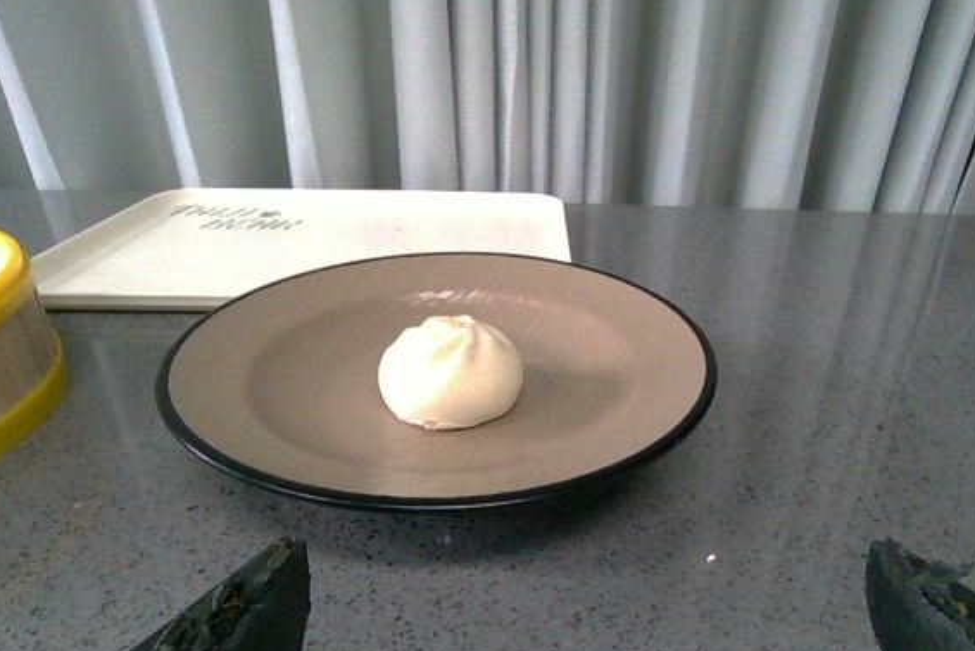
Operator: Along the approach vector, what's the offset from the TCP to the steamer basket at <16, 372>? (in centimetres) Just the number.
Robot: 19.7
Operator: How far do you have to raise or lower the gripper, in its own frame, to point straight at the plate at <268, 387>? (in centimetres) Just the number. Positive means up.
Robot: -6.9
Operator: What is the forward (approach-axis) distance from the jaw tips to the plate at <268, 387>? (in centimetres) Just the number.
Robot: 17.9
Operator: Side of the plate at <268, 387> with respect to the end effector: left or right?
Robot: left
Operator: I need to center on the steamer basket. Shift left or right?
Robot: left
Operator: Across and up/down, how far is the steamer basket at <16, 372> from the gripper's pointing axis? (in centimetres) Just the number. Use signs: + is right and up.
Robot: [-23.5, -7.1]
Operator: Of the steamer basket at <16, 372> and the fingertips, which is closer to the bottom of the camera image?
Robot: the fingertips
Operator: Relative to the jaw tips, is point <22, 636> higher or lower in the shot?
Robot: lower
